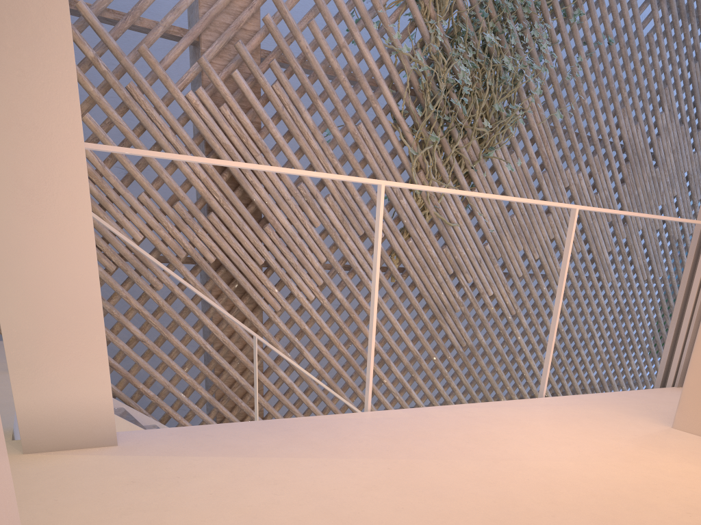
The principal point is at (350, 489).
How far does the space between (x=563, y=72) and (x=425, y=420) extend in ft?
9.34

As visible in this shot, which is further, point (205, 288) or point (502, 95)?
point (502, 95)

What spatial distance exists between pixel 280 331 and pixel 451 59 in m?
1.48

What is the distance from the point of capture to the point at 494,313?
3311 mm

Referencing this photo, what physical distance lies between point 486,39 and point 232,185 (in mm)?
1409

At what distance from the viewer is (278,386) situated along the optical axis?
9.06ft

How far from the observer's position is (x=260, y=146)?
2281 millimetres

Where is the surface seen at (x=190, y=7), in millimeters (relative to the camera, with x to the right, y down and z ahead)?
(-608, -1830, 2141)

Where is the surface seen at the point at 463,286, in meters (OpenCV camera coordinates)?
(0.62, -1.12, 3.12)

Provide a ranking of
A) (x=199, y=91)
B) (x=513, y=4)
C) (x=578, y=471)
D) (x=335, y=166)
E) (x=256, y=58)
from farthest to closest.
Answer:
(x=513, y=4), (x=335, y=166), (x=256, y=58), (x=199, y=91), (x=578, y=471)

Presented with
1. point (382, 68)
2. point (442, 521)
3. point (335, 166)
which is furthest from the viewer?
point (382, 68)

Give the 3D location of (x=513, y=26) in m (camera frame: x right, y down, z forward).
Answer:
(0.78, -2.23, 2.71)

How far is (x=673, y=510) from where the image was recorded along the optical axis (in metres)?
0.86

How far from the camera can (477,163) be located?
2.85 meters

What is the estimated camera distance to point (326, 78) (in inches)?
91.7

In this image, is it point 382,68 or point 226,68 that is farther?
point 382,68

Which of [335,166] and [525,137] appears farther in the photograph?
[525,137]

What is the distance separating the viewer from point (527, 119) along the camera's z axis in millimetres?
2990

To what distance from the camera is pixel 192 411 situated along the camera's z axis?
256 cm

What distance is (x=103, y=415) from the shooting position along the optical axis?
983 millimetres

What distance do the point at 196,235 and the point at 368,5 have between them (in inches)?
102

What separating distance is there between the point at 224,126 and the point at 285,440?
1.74 metres

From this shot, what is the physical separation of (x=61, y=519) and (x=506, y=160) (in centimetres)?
313
